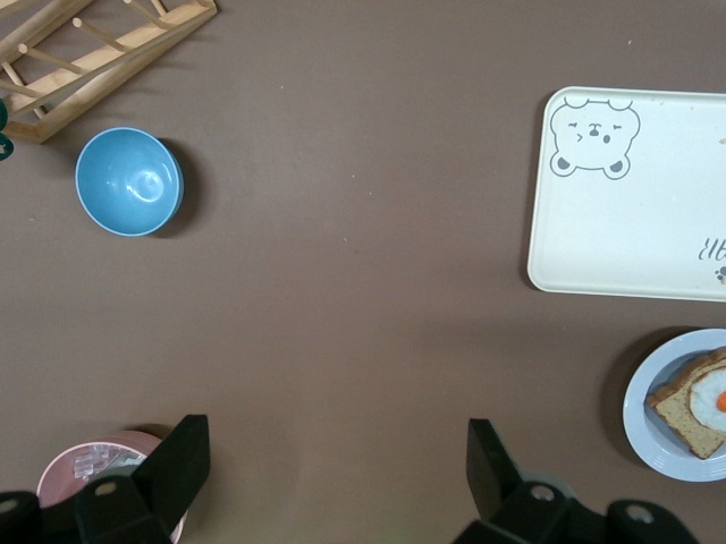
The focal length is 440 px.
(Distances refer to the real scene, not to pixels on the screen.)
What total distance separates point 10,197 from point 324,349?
1.609 feet

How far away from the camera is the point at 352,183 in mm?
593

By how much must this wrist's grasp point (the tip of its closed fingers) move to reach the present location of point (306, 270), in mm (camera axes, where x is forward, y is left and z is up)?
(449, 73, 72)

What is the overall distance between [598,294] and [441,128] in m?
0.31

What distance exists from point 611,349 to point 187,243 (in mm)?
615

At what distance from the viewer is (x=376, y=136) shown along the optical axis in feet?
1.91

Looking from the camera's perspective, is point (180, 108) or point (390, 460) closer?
point (180, 108)

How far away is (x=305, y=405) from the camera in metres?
0.64

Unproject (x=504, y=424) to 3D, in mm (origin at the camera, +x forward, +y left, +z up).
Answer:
(637, -200, -215)

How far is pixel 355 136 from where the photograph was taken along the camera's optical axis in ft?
1.92

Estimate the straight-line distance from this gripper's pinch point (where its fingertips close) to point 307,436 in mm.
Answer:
522

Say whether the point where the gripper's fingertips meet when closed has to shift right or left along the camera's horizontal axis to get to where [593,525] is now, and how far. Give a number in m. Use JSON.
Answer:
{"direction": "right", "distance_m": 0.063}

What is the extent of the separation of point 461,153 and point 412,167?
0.219ft

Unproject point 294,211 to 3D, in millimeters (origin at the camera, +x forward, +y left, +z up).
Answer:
(601, 99, 90)

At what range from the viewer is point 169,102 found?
58.6cm

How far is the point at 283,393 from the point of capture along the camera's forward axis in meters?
0.64

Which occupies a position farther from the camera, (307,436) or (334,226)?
(307,436)

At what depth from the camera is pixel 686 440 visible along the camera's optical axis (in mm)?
592

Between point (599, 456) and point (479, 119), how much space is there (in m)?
0.51

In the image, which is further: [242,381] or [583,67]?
[242,381]

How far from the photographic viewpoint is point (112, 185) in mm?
579

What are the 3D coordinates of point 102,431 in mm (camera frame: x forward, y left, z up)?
(660, 400, -234)

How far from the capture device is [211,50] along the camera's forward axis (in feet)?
1.88

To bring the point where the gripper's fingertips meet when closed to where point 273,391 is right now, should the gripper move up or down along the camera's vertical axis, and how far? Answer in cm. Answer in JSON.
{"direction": "down", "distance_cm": 10.5}

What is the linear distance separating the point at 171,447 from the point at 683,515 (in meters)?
0.80
